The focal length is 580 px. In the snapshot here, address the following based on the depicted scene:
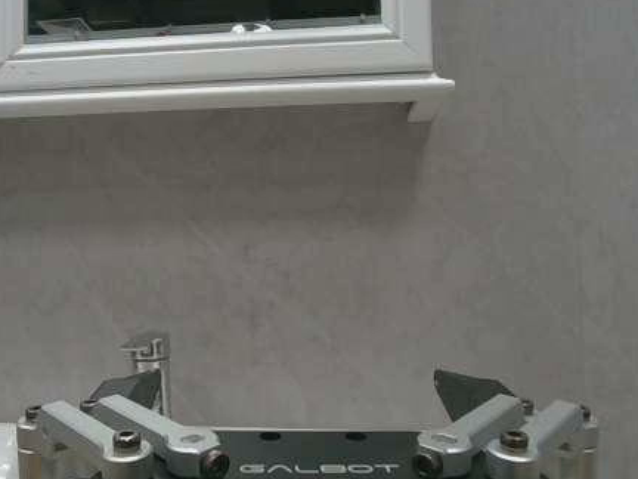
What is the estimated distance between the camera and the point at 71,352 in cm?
68.9

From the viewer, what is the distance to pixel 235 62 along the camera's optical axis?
584 millimetres

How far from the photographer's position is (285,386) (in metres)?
0.684

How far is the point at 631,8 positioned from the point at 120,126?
617mm

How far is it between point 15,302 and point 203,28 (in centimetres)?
40.7

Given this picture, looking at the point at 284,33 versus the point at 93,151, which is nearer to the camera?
the point at 284,33

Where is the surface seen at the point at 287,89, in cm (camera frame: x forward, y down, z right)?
(57.7, -14.9, -3.3)

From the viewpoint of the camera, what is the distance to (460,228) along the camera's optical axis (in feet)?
2.256

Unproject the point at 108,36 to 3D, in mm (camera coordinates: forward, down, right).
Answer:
(620, -224, -232)

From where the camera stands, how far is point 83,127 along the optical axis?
0.700m

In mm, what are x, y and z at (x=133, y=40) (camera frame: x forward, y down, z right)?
(594, -210, -195)

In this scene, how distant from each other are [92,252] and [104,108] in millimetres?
191

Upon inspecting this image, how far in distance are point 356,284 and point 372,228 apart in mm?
69

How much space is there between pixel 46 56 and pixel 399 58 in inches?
14.48

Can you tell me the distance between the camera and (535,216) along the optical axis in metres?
0.687

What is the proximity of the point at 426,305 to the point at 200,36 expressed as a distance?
0.391 meters

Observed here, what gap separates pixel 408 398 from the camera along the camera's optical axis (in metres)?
0.681

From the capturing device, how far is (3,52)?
1.938 ft

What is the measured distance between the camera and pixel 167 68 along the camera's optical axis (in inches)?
23.03

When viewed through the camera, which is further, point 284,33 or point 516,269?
point 516,269
